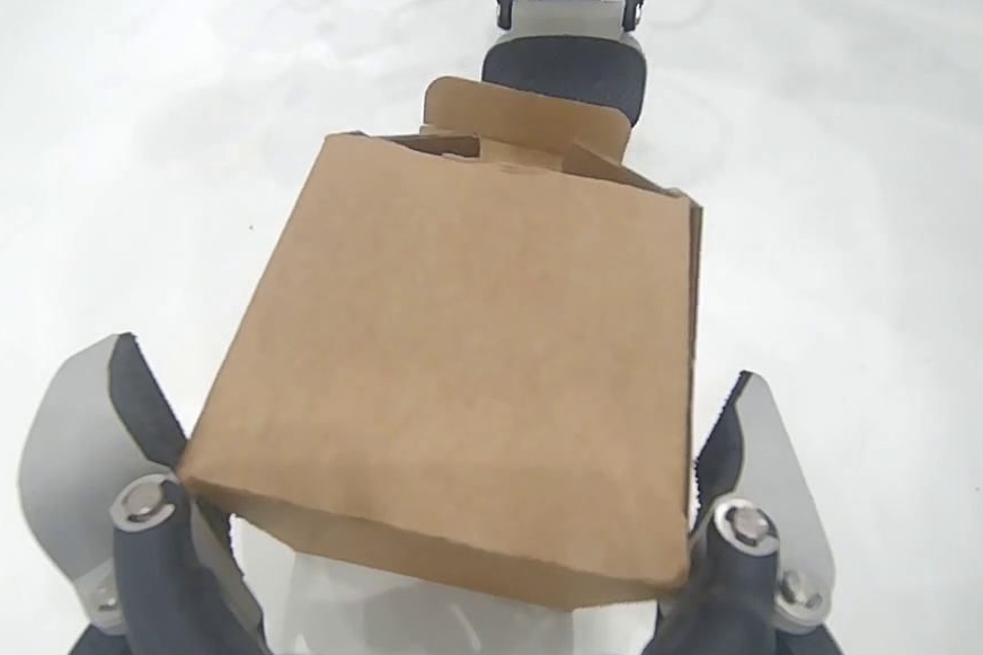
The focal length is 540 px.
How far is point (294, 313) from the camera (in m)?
0.095
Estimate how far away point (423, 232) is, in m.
0.104
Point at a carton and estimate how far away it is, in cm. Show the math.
Pixel: (470, 356)
Edges: (258, 286), (692, 384)
Size in the image = sqrt((692 - 258)^2 + (384 - 286)^2) = 445 px
Real size: about 7.9 cm
Distance from the camera = focal length * real size / size in the image = 540 * 7.9 / 445 = 9.6 cm
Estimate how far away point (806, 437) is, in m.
0.175
